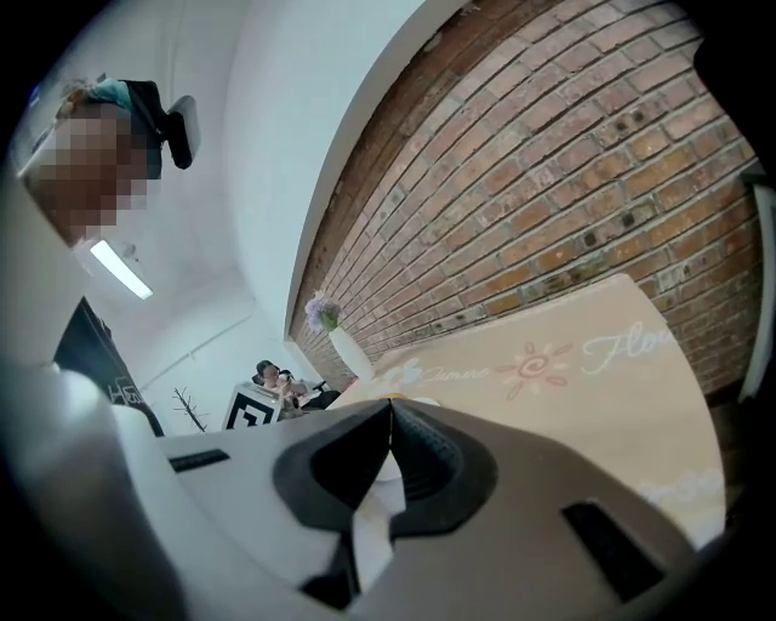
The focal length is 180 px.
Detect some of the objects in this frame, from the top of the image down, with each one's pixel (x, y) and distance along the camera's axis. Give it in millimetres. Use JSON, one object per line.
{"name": "purple flower", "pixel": [321, 312], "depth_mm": 574}
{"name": "white vase", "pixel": [343, 343], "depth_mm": 608}

